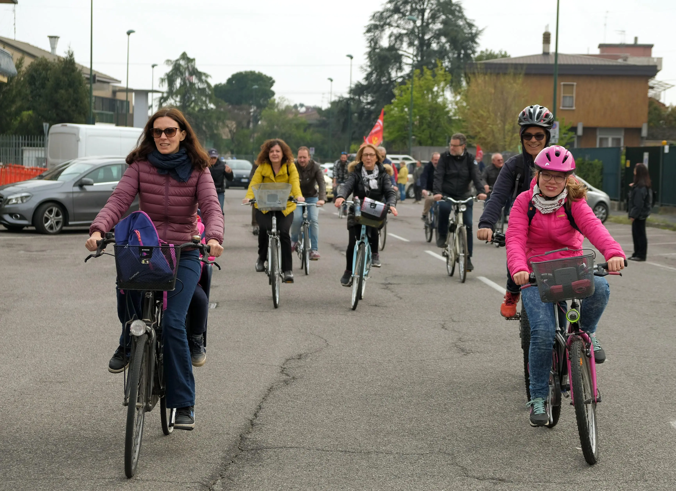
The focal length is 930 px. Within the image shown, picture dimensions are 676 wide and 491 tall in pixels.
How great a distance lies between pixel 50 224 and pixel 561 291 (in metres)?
15.8

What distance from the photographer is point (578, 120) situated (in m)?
57.7

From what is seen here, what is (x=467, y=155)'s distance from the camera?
12.9 metres

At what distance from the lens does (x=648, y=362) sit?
23.8ft

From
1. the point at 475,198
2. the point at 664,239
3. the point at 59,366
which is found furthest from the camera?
the point at 664,239

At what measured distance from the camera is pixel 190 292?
16.1 ft

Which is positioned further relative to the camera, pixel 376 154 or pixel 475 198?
pixel 475 198

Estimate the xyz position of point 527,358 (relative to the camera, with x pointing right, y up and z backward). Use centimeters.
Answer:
(114, -68, -559)

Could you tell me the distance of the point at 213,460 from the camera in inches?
185

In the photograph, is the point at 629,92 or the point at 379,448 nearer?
the point at 379,448

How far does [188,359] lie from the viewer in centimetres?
491

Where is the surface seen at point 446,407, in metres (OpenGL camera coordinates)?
(0.68, -1.02, -5.86)

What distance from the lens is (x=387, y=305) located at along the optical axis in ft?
33.6

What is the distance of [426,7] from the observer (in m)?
70.1

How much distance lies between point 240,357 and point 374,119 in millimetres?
64161

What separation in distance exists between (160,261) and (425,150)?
5613cm

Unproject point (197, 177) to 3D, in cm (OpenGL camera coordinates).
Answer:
(-78, 38, -518)

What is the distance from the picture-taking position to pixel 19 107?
4116 centimetres

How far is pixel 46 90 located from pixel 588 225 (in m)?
48.7

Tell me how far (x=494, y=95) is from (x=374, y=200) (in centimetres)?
3861

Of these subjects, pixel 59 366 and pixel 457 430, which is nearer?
pixel 457 430

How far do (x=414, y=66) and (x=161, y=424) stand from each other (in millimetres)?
65741

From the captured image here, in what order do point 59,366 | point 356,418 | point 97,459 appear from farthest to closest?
point 59,366, point 356,418, point 97,459
